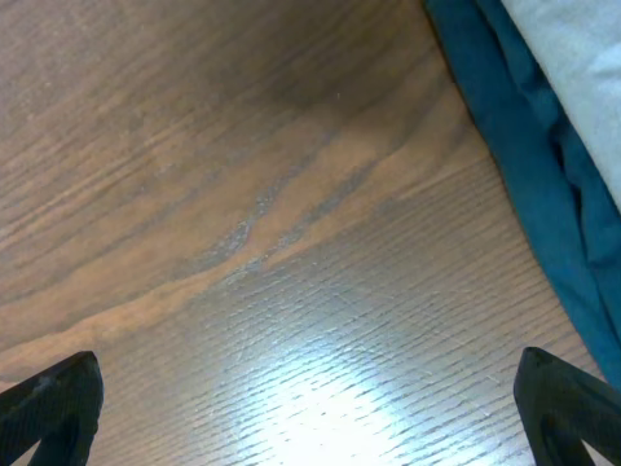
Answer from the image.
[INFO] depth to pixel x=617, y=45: 7 in
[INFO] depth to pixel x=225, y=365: 9 in
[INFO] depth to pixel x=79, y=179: 9 in
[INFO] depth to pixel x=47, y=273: 9 in
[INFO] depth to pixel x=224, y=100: 9 in
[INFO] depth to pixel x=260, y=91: 8 in
